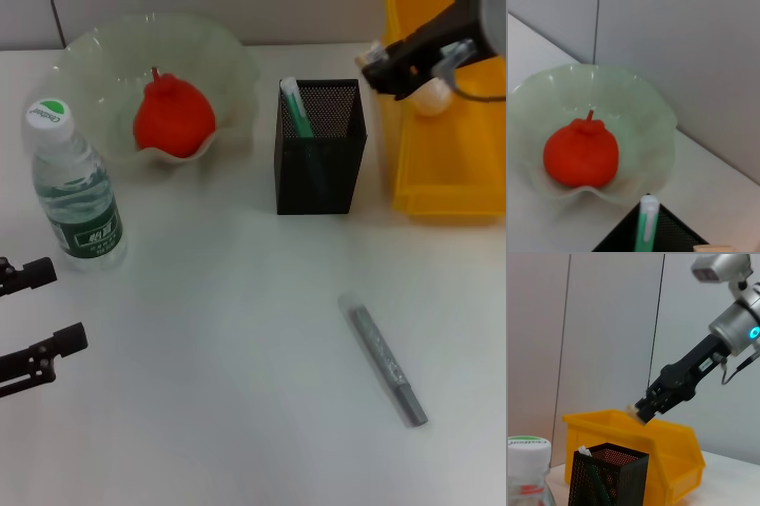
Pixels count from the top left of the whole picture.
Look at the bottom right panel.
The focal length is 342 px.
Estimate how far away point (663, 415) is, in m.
1.01
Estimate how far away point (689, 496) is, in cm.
62.1
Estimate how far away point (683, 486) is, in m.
0.54
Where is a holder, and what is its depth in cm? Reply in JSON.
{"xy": [609, 484], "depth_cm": 40.9}
